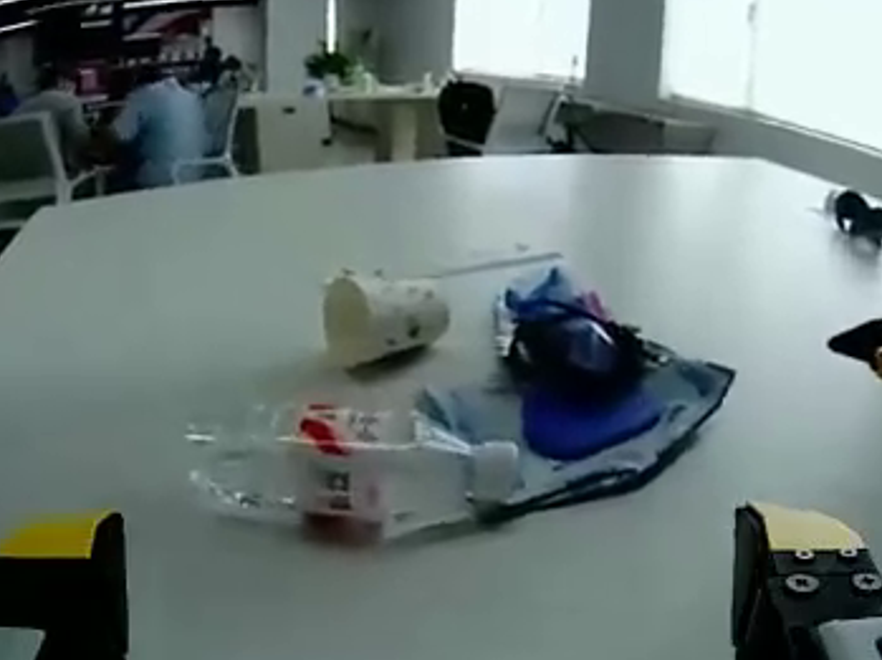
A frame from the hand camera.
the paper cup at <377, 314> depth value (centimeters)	38
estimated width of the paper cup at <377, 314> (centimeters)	6
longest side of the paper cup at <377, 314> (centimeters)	10
